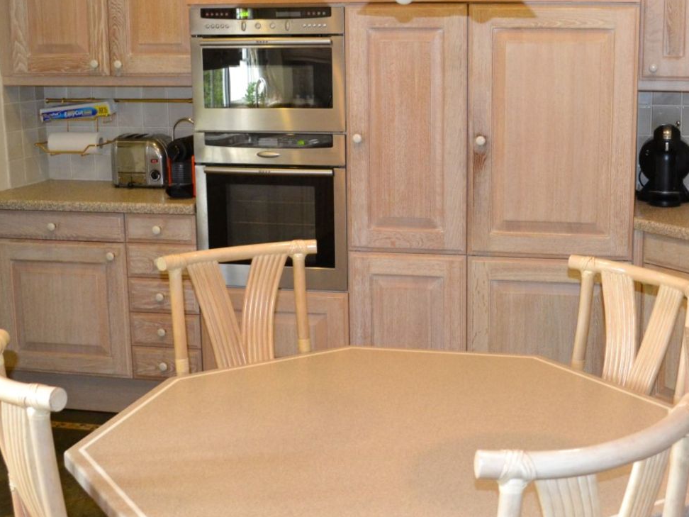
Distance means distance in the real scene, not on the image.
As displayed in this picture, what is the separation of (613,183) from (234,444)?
2.08 meters

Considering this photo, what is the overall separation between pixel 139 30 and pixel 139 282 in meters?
1.00

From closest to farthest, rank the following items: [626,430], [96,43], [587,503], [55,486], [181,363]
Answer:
[587,503] → [55,486] → [626,430] → [181,363] → [96,43]

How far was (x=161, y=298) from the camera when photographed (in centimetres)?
423

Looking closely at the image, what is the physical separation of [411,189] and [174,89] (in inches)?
53.3

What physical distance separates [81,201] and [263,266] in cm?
161

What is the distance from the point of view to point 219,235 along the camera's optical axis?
13.5 ft

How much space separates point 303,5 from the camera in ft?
12.6

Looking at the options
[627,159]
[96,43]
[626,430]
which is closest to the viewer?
[626,430]

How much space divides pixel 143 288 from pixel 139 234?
0.68 ft

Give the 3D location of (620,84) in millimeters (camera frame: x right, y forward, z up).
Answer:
(947, 3622, 600)

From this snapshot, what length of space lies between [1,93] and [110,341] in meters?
1.12

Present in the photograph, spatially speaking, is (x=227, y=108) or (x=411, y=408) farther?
(x=227, y=108)

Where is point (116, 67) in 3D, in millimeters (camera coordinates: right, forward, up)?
(-899, 4383, 761)

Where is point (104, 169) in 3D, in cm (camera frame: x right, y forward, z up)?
(-105, 486, 39)

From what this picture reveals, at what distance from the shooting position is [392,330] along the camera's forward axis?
3973mm

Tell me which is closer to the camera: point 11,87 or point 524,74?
point 524,74

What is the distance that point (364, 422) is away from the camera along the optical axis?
2.15 metres

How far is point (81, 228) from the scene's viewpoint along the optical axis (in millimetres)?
4273

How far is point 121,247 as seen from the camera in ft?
13.9

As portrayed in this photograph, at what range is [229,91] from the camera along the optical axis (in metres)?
4.01

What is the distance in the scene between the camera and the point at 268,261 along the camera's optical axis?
2.87 m

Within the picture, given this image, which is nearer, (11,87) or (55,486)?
(55,486)
